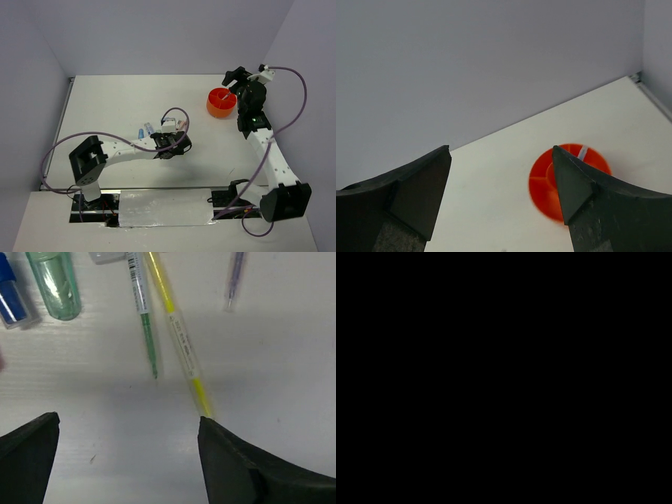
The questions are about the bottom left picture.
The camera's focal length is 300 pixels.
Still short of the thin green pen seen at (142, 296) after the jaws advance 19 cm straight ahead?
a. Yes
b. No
b

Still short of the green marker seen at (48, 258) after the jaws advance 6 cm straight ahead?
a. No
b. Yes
b

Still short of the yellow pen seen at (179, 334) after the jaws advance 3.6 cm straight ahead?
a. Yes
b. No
a

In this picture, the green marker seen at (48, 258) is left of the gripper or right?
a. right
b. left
b

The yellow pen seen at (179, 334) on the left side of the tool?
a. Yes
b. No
b

